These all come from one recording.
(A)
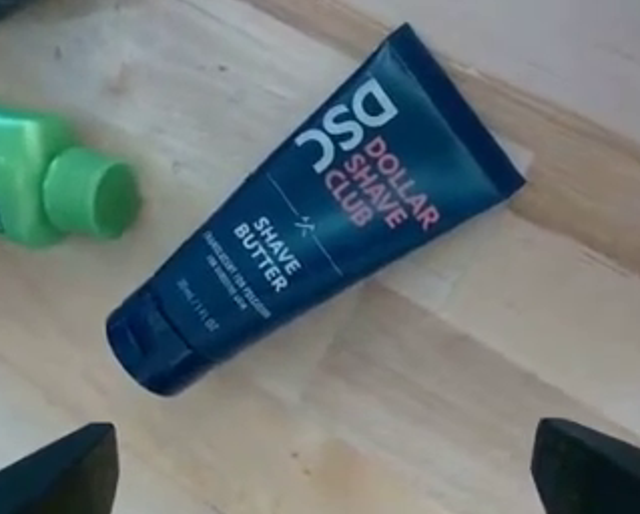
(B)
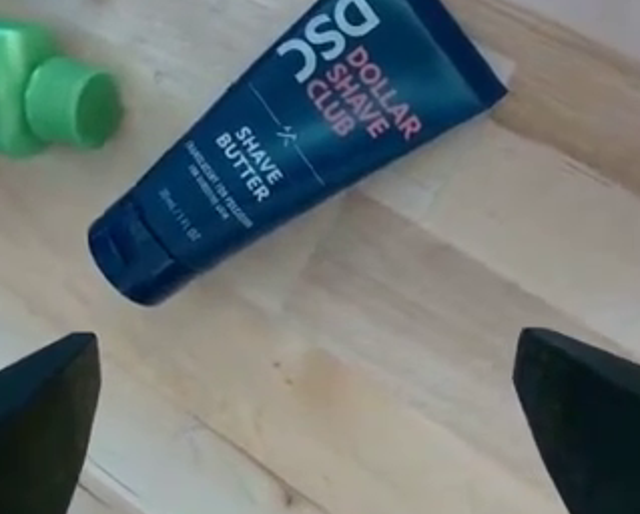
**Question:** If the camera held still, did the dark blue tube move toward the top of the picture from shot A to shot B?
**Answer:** yes

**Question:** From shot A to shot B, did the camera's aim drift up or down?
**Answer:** down

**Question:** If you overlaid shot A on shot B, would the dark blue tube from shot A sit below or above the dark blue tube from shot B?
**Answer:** below

